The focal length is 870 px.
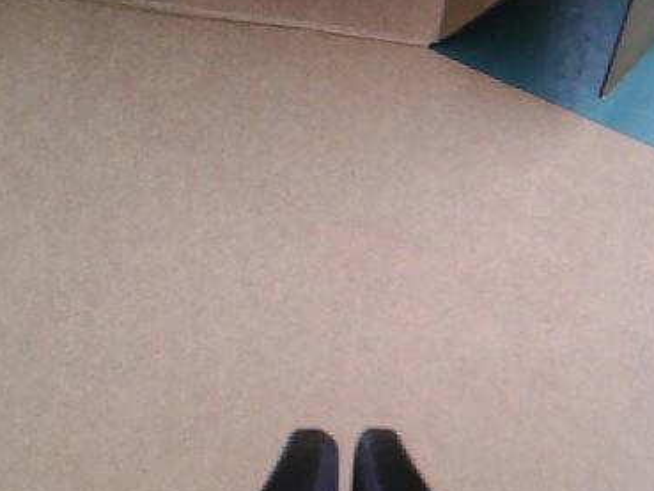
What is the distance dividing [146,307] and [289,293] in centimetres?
4.8

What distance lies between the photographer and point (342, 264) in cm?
28.2

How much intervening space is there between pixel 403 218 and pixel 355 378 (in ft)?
0.17

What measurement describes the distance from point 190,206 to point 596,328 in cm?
13.6

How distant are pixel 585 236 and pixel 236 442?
0.13m

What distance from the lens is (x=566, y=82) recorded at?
0.28m

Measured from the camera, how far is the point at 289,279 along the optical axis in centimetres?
28.4

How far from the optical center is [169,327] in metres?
0.29

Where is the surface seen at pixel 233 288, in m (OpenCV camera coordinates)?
(-0.031, 0.014, 0.286)

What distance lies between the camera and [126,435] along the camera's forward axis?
0.28 meters

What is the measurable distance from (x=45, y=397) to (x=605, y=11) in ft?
0.73

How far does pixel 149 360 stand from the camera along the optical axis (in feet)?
0.94

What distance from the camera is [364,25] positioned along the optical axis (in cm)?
29.7

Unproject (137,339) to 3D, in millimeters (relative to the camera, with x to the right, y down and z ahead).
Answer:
(-62, 31, 288)

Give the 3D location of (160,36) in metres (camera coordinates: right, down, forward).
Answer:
(-0.058, -0.073, 0.307)

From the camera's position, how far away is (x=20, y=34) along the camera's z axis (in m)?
0.32

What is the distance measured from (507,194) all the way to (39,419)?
0.17 meters

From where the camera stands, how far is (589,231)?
0.894ft
